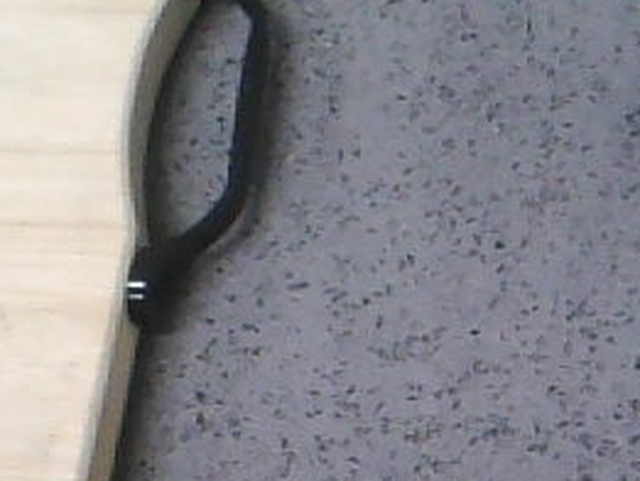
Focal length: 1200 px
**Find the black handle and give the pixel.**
(251, 94)

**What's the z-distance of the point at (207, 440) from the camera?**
around 256mm

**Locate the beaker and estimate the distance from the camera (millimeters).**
can't see any beaker

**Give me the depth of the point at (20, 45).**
around 296mm

